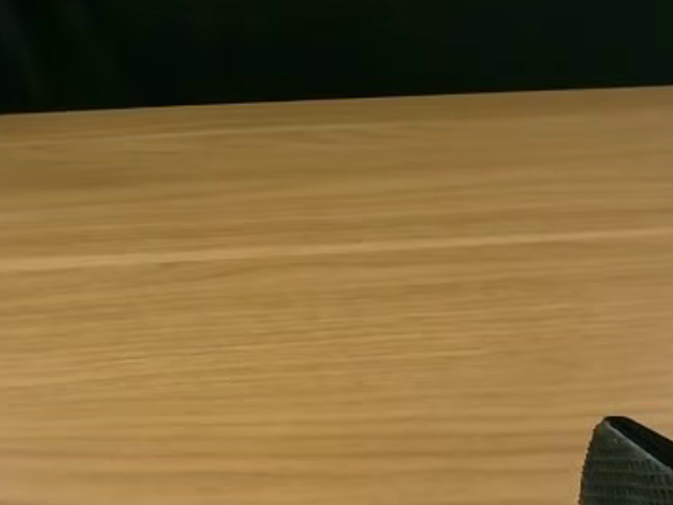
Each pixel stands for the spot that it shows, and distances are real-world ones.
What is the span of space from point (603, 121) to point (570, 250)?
0.674ft

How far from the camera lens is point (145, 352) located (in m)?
0.348

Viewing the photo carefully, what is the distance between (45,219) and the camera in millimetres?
446

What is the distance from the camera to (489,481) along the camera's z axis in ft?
0.986

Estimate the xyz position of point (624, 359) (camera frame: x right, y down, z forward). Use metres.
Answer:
(0.134, 0.050, 0.365)

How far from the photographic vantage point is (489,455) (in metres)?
0.311

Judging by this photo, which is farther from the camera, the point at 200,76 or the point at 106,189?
the point at 200,76

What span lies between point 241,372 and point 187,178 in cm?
19.9

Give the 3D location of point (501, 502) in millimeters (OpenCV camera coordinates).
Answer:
(62, 95, 293)

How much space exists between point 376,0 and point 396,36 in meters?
0.042

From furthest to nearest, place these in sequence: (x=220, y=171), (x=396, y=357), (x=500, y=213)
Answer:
(x=220, y=171), (x=500, y=213), (x=396, y=357)

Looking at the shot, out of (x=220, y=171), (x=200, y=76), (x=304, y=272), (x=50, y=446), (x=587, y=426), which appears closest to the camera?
(x=50, y=446)

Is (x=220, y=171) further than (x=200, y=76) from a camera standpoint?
No

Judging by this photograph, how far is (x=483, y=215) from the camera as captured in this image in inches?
18.52

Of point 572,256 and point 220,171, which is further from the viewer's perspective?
point 220,171

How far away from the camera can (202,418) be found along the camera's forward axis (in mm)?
317

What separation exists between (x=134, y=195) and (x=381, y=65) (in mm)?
354

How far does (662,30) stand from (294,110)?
1.364 feet

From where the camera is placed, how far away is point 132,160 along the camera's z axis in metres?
0.518

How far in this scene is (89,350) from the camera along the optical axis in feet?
1.138

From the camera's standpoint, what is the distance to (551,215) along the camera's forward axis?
47.4cm

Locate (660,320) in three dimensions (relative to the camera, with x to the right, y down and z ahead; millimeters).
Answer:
(162, 33, 391)

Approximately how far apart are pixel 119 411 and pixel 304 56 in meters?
0.490
